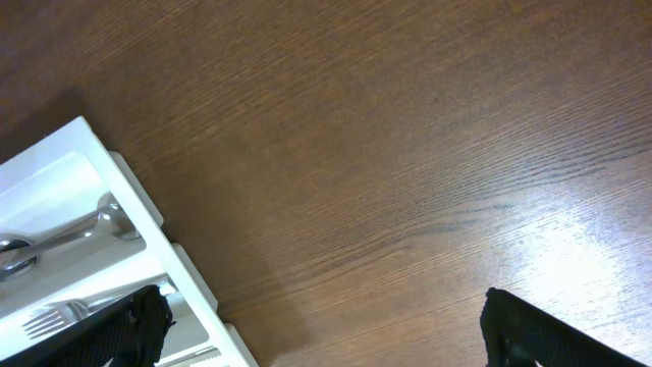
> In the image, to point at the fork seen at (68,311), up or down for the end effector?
Shift down, then it points at the fork seen at (68,311).
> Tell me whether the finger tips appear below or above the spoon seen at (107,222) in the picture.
The finger tips appear below the spoon seen at (107,222) in the picture.
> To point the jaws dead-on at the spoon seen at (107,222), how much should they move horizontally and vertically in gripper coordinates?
In the gripper frame, pointing the fingers straight at the spoon seen at (107,222) calls for a shift of 229mm left and 112mm down.
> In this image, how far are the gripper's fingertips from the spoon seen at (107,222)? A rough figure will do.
The gap is 339mm.
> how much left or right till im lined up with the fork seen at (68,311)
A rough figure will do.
Best guess: 298mm left.
